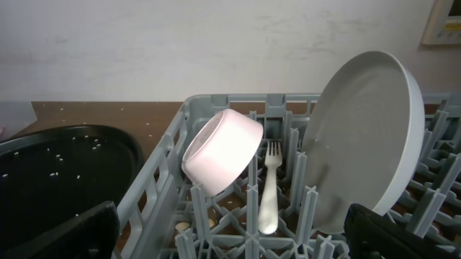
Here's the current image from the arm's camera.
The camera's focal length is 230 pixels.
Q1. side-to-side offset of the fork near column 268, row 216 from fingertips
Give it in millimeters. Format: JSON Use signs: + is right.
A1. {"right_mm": 43}

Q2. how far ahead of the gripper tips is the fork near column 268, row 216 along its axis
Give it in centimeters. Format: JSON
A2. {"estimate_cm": 12.3}

